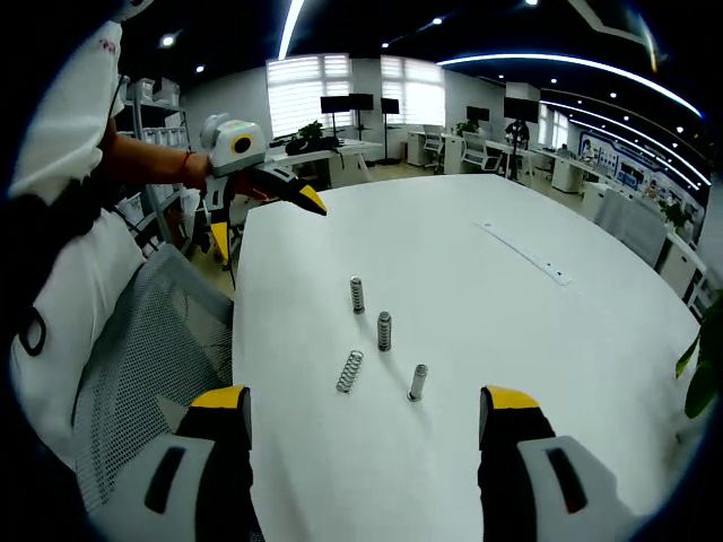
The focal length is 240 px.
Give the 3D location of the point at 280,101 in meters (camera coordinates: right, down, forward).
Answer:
(-1.593, -3.344, 3.309)

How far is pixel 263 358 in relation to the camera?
0.285m

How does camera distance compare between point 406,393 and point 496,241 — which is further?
point 496,241

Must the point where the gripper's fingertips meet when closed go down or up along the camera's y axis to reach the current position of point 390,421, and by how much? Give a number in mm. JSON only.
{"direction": "down", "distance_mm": 86}

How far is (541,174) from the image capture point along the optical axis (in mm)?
4545

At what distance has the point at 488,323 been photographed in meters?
0.309

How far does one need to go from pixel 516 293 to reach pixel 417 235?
25.6 cm

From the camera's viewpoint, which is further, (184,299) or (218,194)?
(184,299)

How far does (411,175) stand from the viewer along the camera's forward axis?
3.790 meters

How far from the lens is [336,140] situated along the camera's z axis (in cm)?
206.9

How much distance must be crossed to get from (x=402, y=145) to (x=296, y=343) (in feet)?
17.518

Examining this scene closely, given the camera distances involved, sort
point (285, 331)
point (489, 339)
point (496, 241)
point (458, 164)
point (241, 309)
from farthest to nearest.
point (458, 164), point (496, 241), point (241, 309), point (285, 331), point (489, 339)

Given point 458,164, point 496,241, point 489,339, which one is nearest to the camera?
point 489,339

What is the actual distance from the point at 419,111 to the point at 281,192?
550.7 cm

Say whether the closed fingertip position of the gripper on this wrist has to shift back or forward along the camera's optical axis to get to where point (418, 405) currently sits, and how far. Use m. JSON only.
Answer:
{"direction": "forward", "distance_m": 0.102}

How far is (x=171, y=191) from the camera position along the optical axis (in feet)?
6.017

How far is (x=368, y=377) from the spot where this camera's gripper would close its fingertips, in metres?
0.146

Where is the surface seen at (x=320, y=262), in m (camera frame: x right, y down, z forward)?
(-0.089, -0.034, 0.458)

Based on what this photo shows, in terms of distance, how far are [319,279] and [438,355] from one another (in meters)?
0.241

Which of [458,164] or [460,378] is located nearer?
[460,378]

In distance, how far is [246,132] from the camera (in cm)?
22.7

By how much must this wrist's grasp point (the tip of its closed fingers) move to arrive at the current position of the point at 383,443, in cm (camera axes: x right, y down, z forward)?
(1.3, 10.1, 7.2)

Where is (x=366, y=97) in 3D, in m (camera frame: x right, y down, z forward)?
(0.010, -3.519, 3.612)

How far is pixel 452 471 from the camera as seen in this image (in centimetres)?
16.3

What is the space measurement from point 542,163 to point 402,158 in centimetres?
399.9

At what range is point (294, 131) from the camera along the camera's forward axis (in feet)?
12.329

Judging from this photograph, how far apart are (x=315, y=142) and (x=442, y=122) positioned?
4116mm
